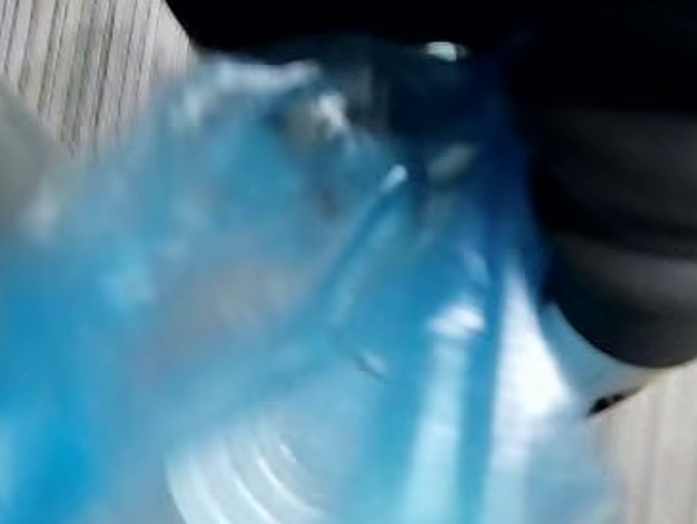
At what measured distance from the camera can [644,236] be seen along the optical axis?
58 millimetres

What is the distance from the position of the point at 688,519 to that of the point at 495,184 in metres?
0.884

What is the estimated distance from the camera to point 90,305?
0.092m

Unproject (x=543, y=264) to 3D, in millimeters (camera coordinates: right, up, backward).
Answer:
(23, 0, -66)

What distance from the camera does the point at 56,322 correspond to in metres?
0.094

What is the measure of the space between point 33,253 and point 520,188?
0.078m

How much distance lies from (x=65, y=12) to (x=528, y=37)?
2.146 feet

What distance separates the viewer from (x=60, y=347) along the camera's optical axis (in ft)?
0.300

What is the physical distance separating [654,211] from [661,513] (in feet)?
2.770

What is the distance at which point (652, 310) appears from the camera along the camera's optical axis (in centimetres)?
6.0

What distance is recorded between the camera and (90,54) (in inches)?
24.70

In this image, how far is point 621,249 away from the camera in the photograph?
0.060 meters

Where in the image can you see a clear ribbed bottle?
(264, 513)

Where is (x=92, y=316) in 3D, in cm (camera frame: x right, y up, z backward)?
(-3.6, -0.8, -9.1)

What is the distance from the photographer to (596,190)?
60 mm
